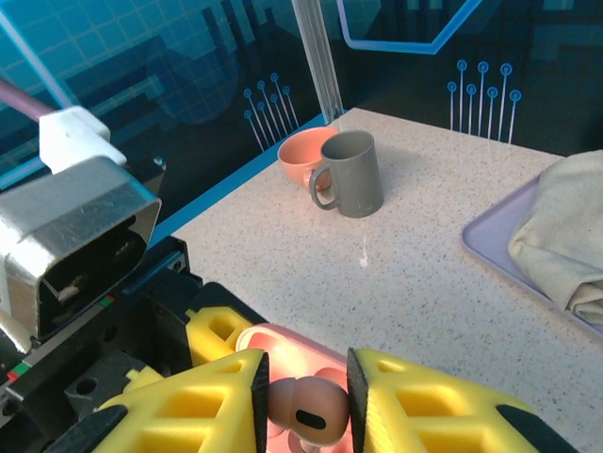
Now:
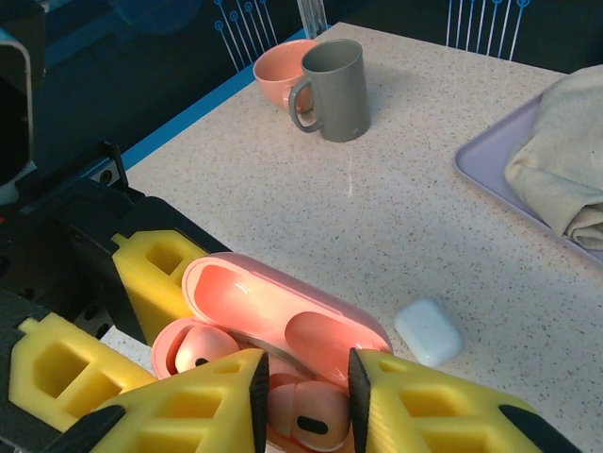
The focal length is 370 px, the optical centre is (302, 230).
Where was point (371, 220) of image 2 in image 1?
[386, 292]
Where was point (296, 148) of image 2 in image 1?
[315, 223]
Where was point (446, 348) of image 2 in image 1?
hidden
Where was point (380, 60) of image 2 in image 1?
[391, 143]
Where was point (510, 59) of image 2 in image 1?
[509, 143]
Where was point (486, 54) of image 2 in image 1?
[487, 137]
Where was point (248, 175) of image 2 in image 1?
[271, 247]
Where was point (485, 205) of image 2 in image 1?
[492, 279]
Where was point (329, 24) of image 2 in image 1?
[345, 109]
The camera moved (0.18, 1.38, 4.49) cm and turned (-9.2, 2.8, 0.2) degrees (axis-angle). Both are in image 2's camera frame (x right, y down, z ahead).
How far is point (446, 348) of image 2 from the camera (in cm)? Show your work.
In image 1: hidden, so can't triangulate
Depth by eye: about 31.6 cm
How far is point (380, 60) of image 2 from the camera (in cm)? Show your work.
In image 1: (391, 143)
Lens distortion: small
Corrected for the turn = (391, 143) rotated by (9.2, -2.8, -0.2) degrees = (376, 78)
Disparity in y = 78 - 60 = 18 px
Pixels from centre = 78 - 230 = -152 px
Depth = (focal length * move down - pixels from centre * move ahead) / disparity = (370 * 1.38 - (-152) * 4.49) / 18 = (510.6 - (-682.48)) / 18 = 1193.08 / 18 = 66.3 cm
